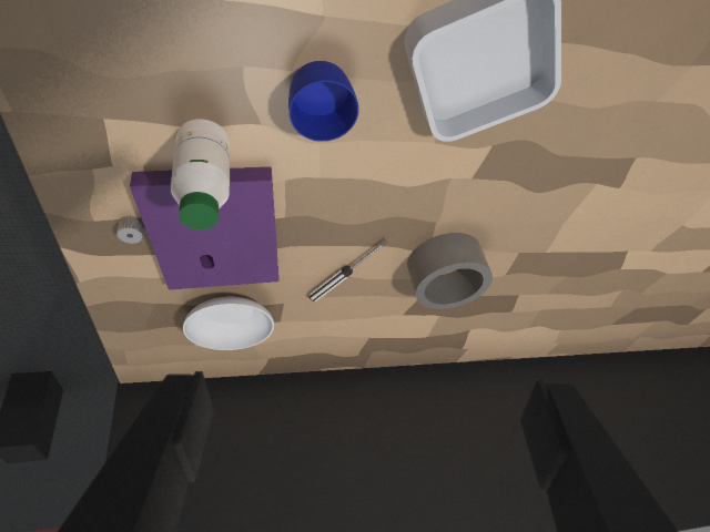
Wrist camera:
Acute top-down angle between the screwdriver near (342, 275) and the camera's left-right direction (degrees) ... 46 degrees
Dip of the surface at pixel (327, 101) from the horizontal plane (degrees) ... 0 degrees
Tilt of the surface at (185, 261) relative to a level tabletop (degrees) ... 0 degrees
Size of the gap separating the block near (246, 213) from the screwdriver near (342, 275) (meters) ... 0.06 m
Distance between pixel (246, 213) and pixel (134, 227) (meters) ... 0.11 m
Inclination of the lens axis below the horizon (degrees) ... 37 degrees
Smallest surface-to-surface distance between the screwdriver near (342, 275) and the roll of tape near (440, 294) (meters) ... 0.05 m
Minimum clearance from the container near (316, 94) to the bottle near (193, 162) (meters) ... 0.06 m
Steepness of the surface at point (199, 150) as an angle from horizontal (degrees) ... 90 degrees
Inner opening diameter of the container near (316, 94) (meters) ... 0.05 m
